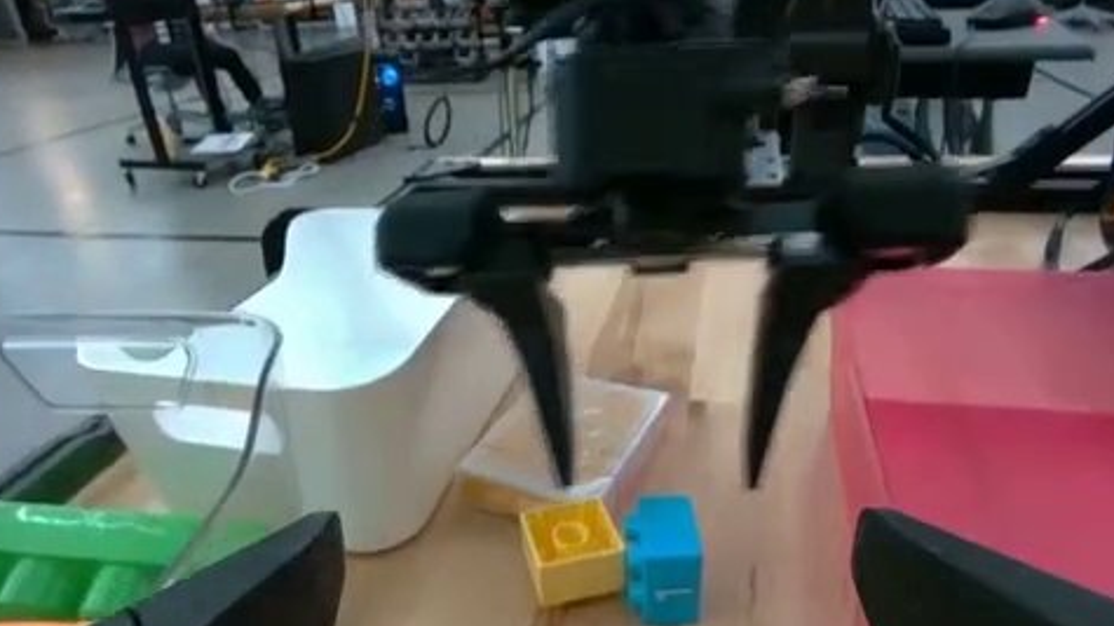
Q: Ignore everything else; how wide is the yellow brick at <571, 540>?
A: 3.4 cm
Q: What's the range from the camera to the small blue plastic brick at <664, 561>?
A: 25.0 cm
Q: how far is it the yellow brick at <571, 540> to the small blue plastic brick at <664, 561>
A: 4.2 cm
